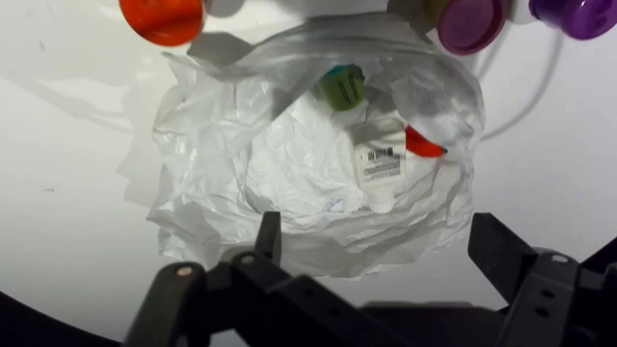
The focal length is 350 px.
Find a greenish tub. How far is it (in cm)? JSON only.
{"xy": [342, 91], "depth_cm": 31.2}
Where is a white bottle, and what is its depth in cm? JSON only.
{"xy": [378, 163], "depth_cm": 38.0}
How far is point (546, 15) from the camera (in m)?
0.304
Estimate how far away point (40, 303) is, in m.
0.548
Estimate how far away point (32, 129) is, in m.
0.354
